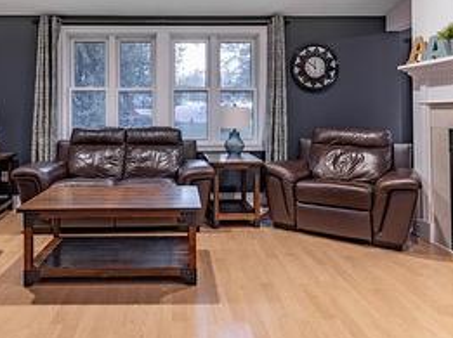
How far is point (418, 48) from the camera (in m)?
3.79
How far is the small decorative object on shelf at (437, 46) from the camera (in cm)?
340.4
